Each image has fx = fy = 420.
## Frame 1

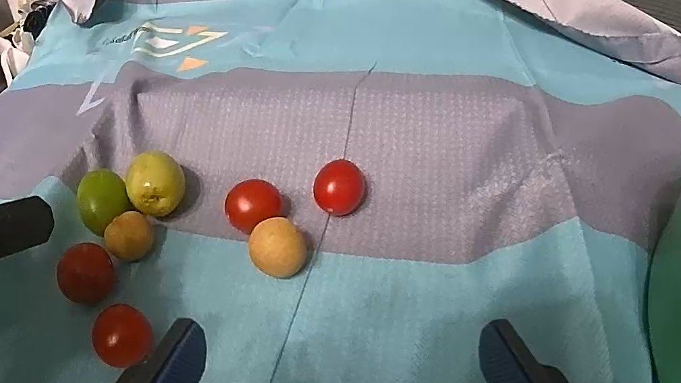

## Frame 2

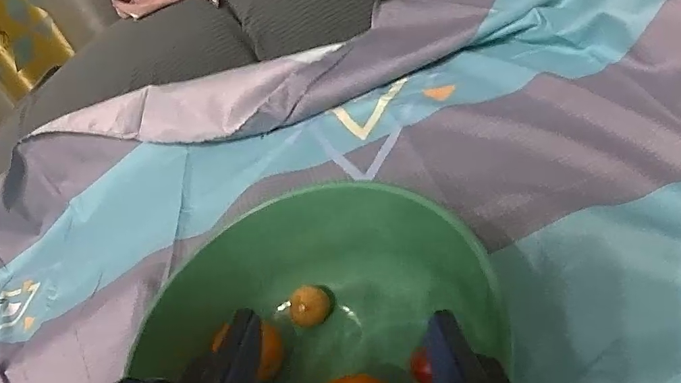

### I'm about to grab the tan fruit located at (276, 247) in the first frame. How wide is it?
29 mm

